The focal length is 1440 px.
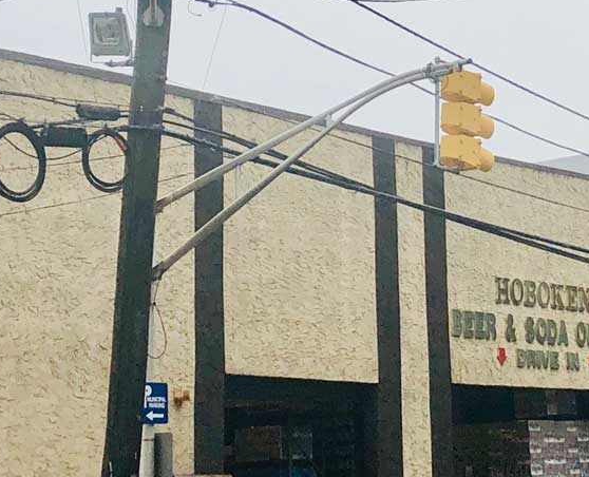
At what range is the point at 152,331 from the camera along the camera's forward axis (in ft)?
56.2

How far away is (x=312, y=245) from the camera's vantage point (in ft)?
89.6

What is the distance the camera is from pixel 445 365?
1166 inches

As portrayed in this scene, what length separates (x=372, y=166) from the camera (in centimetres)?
2900

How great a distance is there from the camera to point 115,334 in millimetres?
16194

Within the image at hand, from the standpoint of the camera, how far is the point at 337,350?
27.4m

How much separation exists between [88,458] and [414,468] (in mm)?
8119

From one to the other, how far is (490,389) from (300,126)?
17997mm

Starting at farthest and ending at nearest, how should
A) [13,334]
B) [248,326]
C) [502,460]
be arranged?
[502,460] > [248,326] > [13,334]

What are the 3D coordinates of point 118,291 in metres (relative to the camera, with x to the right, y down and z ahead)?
(-2.00, 0.60, 16.28)

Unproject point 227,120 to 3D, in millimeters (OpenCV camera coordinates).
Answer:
(-1228, -2139, 26391)

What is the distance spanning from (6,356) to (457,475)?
13064 millimetres

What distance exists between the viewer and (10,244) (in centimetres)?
2209

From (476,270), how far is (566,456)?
4.67 meters

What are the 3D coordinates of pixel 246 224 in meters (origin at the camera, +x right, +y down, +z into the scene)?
(-0.87, -0.26, 26.20)

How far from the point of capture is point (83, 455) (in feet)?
74.2

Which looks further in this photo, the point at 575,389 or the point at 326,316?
the point at 575,389

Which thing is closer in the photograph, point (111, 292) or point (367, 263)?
point (111, 292)

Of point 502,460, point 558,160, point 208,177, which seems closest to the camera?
point 208,177

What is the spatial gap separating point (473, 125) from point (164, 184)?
10.3 metres

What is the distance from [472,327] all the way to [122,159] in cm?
991

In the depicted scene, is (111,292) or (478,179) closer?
(111,292)

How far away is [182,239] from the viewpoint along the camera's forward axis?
24951 millimetres
